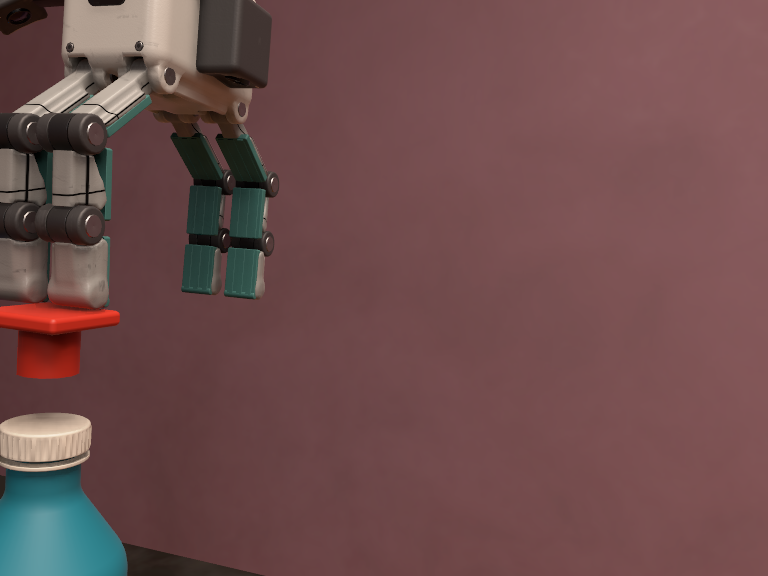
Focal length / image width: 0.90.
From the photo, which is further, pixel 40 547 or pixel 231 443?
pixel 231 443

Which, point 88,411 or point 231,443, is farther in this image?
point 88,411

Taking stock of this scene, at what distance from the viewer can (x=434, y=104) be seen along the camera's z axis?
5.954ft

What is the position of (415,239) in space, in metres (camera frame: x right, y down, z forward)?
(0.083, -0.128, 1.837)

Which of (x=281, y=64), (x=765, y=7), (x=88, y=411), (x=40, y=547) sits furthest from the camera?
(x=88, y=411)

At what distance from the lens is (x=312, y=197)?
192.3 centimetres

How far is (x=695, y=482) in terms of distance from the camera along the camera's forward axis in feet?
5.39

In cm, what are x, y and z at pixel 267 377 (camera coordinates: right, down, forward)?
(-32.9, 25.3, 197.5)

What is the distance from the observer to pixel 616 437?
1695 millimetres

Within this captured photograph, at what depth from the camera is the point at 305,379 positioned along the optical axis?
1.94 m

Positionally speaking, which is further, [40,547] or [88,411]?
[88,411]

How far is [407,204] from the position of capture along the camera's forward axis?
1.84 metres

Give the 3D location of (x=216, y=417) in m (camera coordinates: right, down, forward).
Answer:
(-0.486, 0.376, 2.027)

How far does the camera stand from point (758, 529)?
1606 mm

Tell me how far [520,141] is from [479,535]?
3.318ft

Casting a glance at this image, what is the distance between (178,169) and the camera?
2.05 meters

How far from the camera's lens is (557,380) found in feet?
5.69

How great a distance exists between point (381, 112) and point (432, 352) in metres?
0.65

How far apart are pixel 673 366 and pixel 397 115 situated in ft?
3.06

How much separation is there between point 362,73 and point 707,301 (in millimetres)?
1042

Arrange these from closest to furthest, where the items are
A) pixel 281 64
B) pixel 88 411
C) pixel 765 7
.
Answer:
pixel 765 7 < pixel 281 64 < pixel 88 411

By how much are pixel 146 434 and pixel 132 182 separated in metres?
0.76

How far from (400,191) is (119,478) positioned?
1.23m
